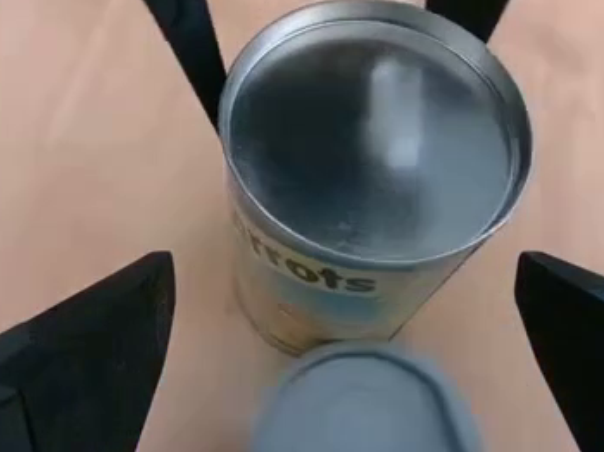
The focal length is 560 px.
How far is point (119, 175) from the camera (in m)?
0.21
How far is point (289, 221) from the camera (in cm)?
10.7
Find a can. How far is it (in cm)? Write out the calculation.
Pixel: (377, 128)
Endpoints: (228, 186), (530, 153)
Size in pixels = √((530 - 228)² + (186 - 153)²) = 304 px
True size ≈ 6.2 cm
Depth = focal length × true size / size in pixels = 560 × 6.2 / 304 = 11.4 cm
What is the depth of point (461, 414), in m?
0.16
